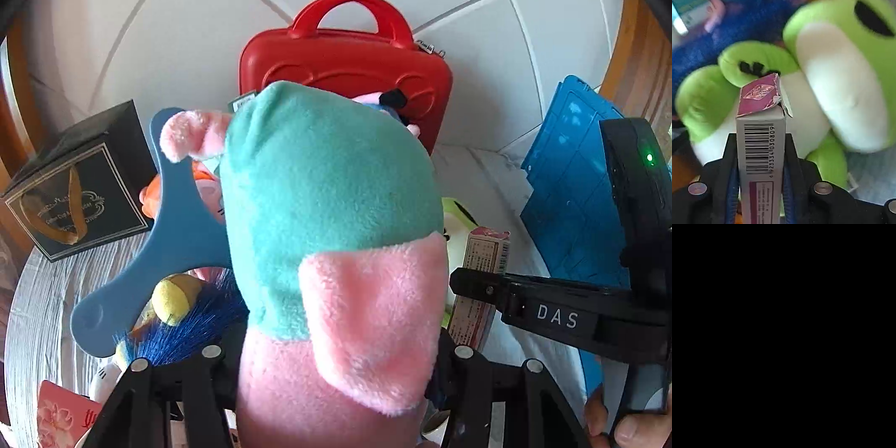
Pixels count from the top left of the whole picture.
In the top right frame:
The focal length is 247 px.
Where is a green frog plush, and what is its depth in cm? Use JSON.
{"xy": [849, 72], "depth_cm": 18.5}
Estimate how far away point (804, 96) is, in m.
0.197
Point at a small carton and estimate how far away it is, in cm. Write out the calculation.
Position in the image: (760, 152)
Opposite edges: (738, 165), (784, 165)
Size in pixels = 784 - 738 = 46 px
True size ≈ 1.7 cm
Depth = focal length × true size / size in pixels = 247 × 1.7 / 46 = 9.1 cm
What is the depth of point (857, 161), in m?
0.255
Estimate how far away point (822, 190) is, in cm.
7.1
